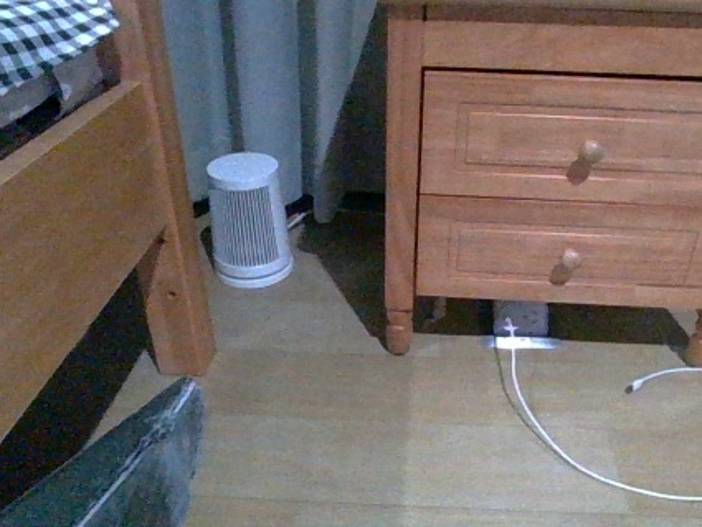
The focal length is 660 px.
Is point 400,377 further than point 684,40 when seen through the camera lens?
Yes

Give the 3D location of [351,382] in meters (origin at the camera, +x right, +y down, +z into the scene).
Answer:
(0.001, 0.158, 0.878)

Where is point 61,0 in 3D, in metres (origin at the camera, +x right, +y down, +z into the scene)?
(-0.250, -0.228, 0.593)

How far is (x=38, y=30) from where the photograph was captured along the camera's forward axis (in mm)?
549

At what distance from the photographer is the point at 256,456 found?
775mm

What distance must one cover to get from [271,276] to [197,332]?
0.738 ft

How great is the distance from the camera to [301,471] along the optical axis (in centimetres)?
75.3

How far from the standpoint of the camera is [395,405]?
83.9 cm

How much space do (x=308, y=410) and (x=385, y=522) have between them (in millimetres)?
194

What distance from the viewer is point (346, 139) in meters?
1.13

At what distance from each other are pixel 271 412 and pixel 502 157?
1.382ft

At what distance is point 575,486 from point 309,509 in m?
0.29

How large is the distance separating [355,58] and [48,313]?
67.6 cm

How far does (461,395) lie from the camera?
84.7 centimetres

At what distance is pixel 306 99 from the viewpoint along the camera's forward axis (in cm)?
111.1

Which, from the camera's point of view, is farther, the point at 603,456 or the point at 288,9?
the point at 288,9

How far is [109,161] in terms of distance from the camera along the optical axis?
631 mm

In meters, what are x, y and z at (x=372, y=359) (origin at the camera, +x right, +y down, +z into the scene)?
(0.031, 0.133, 0.917)

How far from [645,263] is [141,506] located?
0.81 m

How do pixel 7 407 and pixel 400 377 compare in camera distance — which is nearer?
pixel 7 407

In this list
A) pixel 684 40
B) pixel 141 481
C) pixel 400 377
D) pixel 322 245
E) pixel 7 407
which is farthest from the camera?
pixel 322 245

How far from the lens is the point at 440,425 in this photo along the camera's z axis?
0.81m

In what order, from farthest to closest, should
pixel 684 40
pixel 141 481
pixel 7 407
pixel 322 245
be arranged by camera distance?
pixel 322 245 > pixel 684 40 > pixel 7 407 > pixel 141 481
